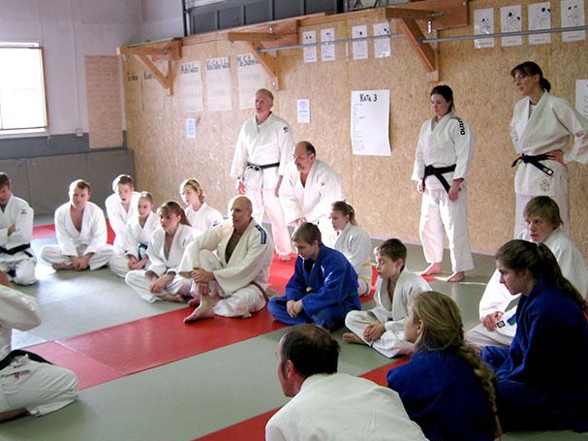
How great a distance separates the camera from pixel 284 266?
761cm

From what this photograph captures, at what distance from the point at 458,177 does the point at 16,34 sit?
8008mm

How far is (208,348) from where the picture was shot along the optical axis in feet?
17.0

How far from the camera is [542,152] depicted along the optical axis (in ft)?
19.5

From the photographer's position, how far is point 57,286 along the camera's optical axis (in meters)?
7.16

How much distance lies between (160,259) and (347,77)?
3.47 metres

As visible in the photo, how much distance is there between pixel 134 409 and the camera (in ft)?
13.7

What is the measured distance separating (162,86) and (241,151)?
4222 mm

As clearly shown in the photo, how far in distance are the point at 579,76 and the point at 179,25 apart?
690 cm

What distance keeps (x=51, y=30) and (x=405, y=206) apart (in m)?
6.83

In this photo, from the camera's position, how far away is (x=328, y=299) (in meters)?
5.22

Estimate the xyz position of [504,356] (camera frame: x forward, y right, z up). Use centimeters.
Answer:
(400, 113, -73)

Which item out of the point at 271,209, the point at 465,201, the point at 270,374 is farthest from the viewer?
the point at 271,209

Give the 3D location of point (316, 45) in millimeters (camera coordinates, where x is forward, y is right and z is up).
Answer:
(8774, 264, 2077)

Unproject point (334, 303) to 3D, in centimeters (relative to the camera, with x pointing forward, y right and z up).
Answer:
(526, 29, -59)

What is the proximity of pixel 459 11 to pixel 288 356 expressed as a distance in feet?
19.0

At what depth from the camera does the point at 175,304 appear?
6.38m

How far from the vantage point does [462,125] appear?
6.53 metres

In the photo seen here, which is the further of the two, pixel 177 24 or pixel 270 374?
pixel 177 24

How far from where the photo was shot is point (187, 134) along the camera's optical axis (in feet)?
37.6

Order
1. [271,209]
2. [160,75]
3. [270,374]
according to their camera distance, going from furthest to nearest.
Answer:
1. [160,75]
2. [271,209]
3. [270,374]

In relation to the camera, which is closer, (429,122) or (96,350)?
(96,350)

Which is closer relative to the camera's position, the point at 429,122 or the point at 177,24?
the point at 429,122
